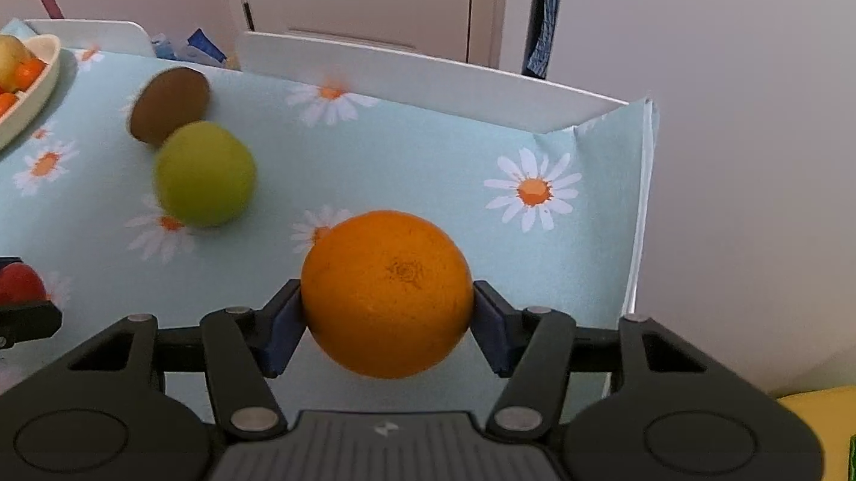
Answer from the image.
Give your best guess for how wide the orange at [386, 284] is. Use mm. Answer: 50mm
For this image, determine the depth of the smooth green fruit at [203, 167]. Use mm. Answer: 205mm
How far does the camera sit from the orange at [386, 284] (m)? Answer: 0.118m
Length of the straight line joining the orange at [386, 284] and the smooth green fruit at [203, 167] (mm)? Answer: 129mm
